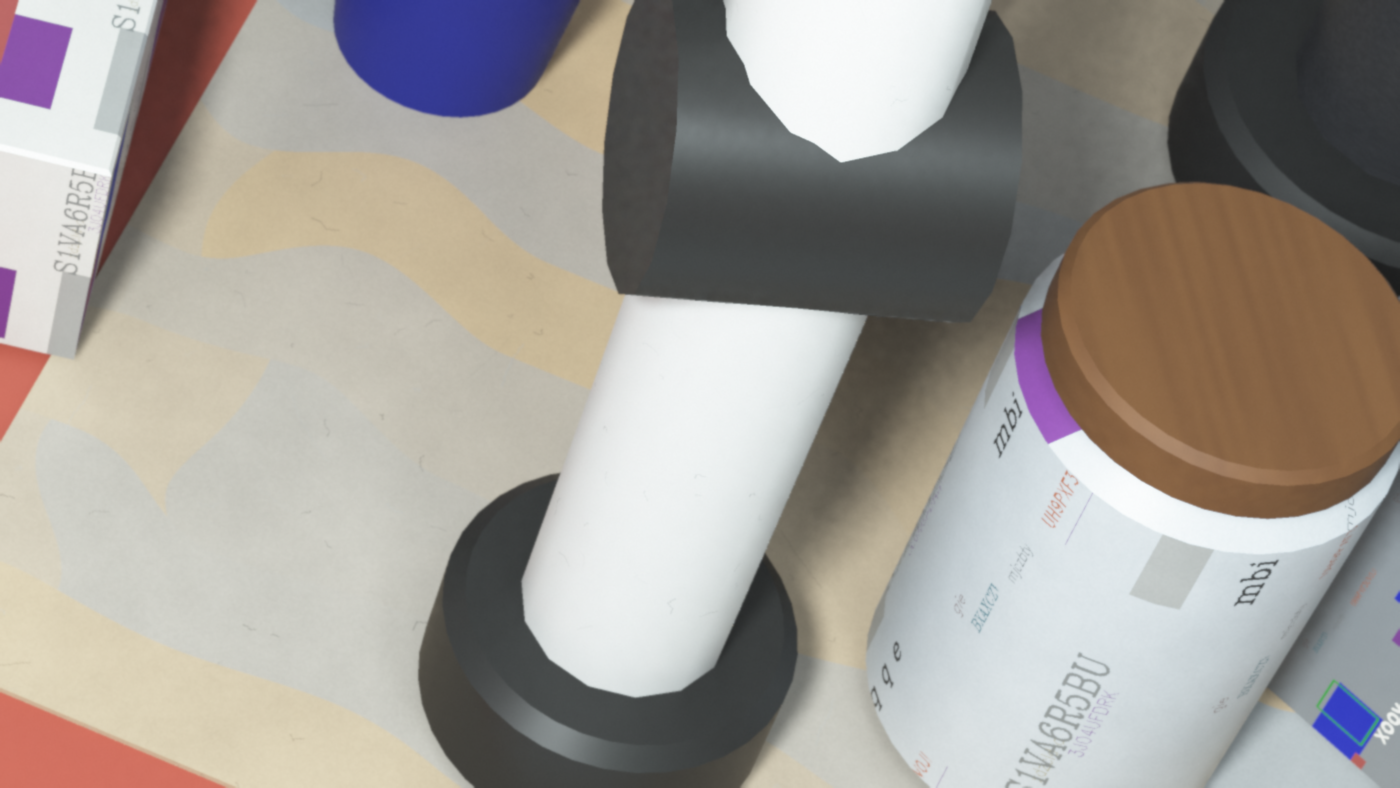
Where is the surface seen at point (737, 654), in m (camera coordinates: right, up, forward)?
(0.008, -0.053, 0.861)

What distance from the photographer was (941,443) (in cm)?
95.4

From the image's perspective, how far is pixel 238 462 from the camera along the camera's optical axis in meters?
0.904

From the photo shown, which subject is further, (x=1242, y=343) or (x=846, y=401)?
(x=846, y=401)

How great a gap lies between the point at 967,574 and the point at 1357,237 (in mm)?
179

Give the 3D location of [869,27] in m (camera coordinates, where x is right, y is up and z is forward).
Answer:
(0.028, 0.061, 0.703)

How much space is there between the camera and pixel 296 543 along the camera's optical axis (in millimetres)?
895

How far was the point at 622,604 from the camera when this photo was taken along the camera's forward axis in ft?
2.706

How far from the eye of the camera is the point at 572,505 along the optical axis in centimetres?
82.1

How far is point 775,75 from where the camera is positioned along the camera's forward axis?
0.716 metres

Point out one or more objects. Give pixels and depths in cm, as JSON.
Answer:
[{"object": "jar", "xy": [1143, 499], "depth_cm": 80.3}]

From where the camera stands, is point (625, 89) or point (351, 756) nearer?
point (625, 89)

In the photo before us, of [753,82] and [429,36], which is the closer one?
[753,82]

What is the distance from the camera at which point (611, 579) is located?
2.696 ft

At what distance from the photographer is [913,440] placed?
95.3 centimetres

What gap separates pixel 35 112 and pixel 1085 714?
24.8 cm

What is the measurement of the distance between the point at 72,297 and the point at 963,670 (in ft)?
0.672
